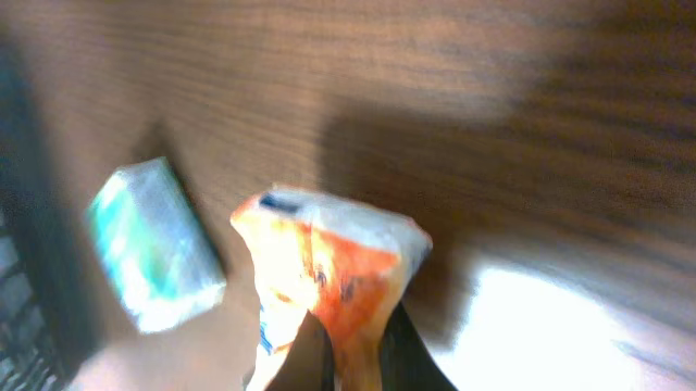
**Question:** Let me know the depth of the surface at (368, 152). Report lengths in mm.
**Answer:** 110 millimetres

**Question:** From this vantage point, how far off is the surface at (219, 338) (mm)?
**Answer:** 215 millimetres

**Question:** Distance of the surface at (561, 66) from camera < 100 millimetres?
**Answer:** yes

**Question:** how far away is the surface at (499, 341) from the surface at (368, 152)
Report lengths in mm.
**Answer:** 69 millimetres

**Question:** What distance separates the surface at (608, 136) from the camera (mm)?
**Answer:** 74 millimetres

